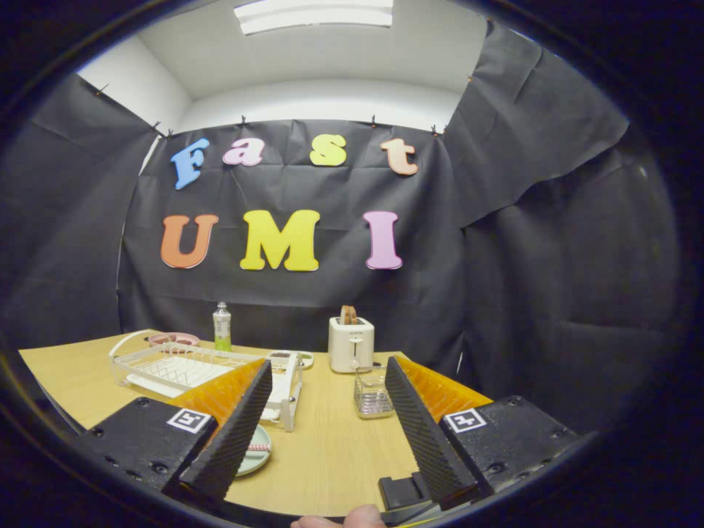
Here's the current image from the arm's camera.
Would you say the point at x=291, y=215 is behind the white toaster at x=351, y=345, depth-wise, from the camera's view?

Yep.

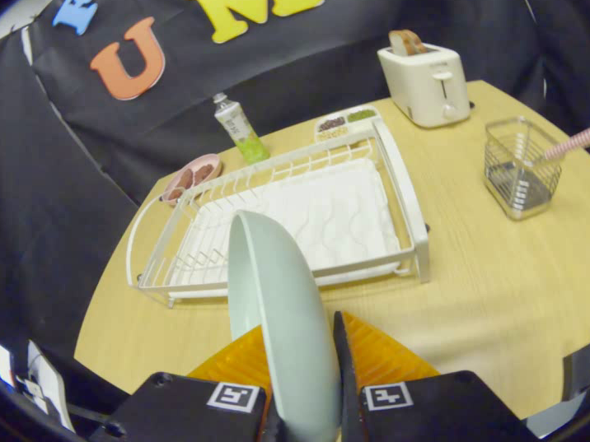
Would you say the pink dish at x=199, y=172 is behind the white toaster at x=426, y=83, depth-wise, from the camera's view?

Yep.

